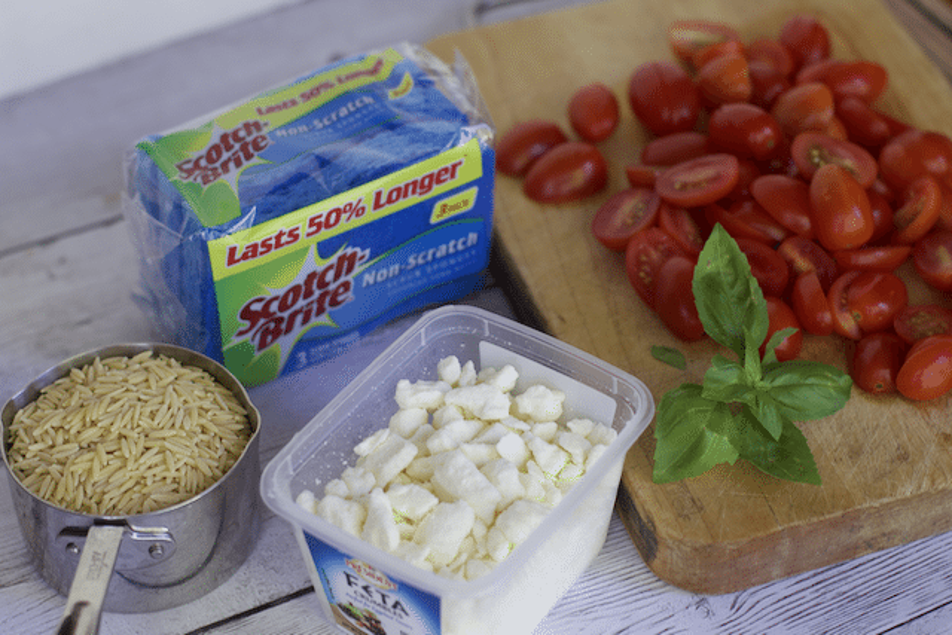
required jaw opening for the fresh basil sprig:
7 cm
width (the red tomato half at x=839, y=208):
2 cm
real length of the red tomato half at x=839, y=208:
3 cm
the package of sponges maximum length:
13 cm
the halved cherry tomato at x=832, y=153 tip-to-tip length:
3 cm
